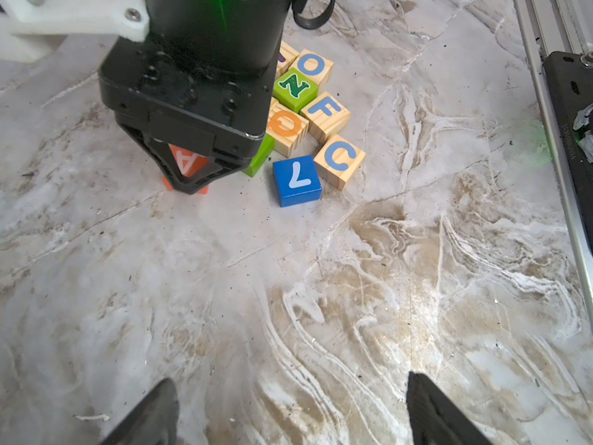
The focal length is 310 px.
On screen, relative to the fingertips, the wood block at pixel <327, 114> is higher.
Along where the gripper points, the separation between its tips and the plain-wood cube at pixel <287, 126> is 179mm.
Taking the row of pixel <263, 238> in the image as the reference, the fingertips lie below it.
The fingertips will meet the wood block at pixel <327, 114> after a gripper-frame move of 25mm to the right, 46mm up and 190mm forward.
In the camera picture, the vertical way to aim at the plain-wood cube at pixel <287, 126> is up.
